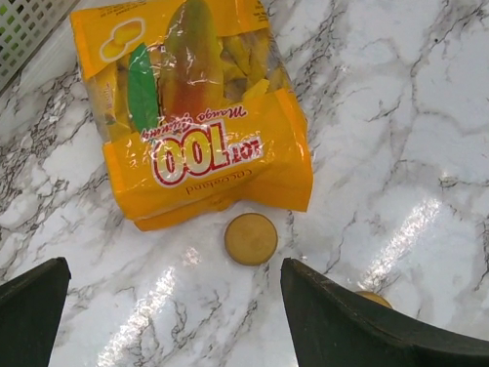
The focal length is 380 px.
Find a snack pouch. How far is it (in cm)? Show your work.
Location: (200, 119)
Edge pixels: (102, 133), (290, 85)
Size in the image = sqrt((290 - 102)^2 + (133 - 85)^2) = 194 px
Physical size ≈ 12.8 cm
Distance = focal length * physical size / size in the image = 380 * 12.8 / 194 = 25.1 cm
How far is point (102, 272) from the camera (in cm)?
30.7
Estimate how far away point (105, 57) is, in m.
0.248
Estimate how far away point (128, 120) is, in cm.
24.0
